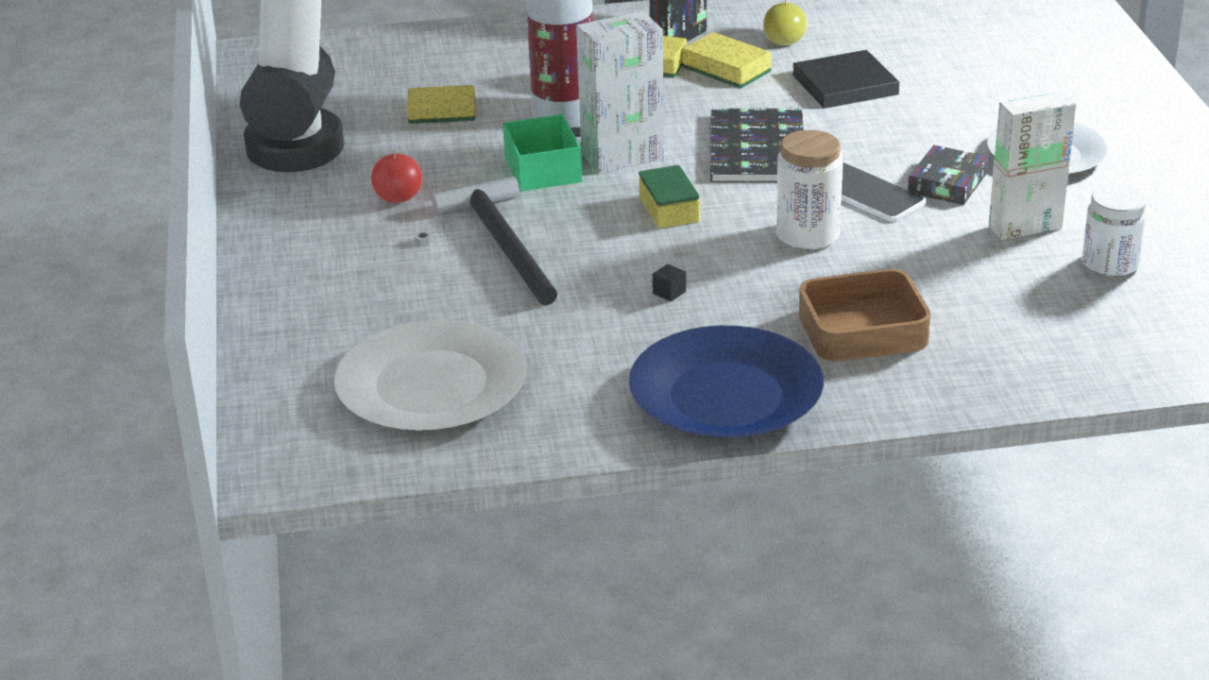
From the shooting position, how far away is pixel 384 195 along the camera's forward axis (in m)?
2.645

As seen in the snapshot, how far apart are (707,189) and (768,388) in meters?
0.457

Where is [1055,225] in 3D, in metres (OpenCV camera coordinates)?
(0.560, -0.142, 2.568)

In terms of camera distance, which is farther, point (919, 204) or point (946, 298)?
point (919, 204)

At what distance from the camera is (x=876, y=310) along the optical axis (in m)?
2.428

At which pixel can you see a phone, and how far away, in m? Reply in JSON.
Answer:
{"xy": [877, 195], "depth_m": 2.640}

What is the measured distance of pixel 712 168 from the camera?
2.700 metres

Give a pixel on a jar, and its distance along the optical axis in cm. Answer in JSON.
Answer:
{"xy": [808, 189], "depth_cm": 249.4}

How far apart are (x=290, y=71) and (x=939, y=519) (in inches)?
49.74

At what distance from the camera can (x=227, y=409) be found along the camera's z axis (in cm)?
230.2

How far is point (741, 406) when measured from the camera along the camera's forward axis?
89.50 inches

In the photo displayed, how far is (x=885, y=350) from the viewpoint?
2.352 meters

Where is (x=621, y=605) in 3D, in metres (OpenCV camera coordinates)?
(0.025, 0.399, 3.108)

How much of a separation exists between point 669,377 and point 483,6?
272.3cm

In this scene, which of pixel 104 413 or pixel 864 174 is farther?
pixel 104 413

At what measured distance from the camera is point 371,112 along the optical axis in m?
2.882

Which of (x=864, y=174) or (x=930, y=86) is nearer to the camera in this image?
(x=864, y=174)

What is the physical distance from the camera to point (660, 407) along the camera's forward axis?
2263 millimetres

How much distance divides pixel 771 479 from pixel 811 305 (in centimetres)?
101.4
